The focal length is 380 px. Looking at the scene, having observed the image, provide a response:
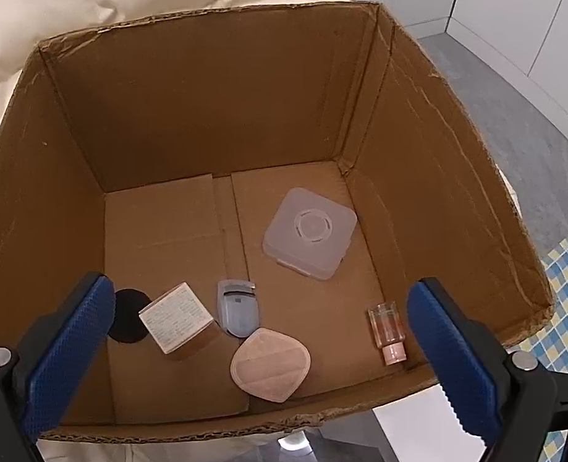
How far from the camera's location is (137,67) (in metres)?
0.279

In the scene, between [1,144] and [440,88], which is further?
[440,88]

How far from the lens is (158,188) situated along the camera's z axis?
0.421 m

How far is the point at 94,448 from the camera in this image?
0.294 m

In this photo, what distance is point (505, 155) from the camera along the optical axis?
3.453ft

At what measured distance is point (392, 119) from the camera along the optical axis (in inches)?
12.61

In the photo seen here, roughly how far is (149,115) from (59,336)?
0.294 meters

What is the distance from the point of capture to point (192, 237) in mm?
397

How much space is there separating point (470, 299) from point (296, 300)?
180 millimetres

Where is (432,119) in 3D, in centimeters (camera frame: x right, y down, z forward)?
(11.2, -8.0, 26.1)

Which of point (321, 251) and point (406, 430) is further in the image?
point (321, 251)

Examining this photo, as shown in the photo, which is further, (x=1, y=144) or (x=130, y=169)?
(x=130, y=169)

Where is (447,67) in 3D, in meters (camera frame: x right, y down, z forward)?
(0.634, -0.592, 1.250)

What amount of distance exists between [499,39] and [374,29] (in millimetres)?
1275

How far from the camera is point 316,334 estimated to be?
0.363m

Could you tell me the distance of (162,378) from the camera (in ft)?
1.076

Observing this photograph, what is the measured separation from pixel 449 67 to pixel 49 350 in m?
1.509

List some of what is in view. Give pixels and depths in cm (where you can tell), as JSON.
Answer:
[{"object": "small printed carton", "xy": [175, 318], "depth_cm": 30.6}, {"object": "box", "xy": [57, 178], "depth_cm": 28.2}, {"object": "black disc", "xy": [127, 316], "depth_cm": 34.5}, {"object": "small clear vial", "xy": [387, 326]}, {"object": "frosted square case", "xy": [309, 233], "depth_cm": 38.3}, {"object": "pink puff", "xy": [269, 364], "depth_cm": 32.4}]
